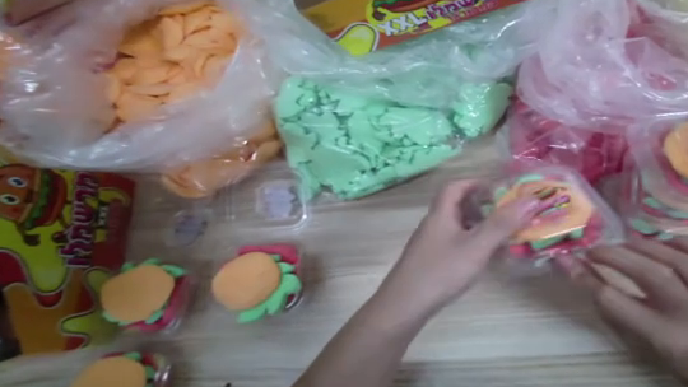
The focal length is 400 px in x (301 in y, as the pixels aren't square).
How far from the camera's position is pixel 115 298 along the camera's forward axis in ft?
1.353

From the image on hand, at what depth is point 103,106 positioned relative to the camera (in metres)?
0.488

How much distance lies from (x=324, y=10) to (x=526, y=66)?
166mm

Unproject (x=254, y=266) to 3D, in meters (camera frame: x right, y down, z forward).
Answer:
(-0.068, 0.078, 0.368)

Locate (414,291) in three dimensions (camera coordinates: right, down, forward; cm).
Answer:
(4.0, 7.0, 22.4)

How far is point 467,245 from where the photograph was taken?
223 millimetres

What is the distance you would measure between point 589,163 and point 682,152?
11.7 cm

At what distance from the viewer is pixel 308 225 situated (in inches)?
16.36

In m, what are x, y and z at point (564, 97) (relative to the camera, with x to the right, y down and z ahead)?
(0.164, -0.094, 0.263)

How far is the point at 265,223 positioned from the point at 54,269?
0.538ft

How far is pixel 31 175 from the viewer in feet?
1.351

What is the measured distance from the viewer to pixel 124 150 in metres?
0.363

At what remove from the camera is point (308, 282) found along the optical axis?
1.250 ft

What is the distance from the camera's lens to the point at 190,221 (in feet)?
1.513

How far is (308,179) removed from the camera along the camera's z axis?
0.414 meters

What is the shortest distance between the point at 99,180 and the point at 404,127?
321mm
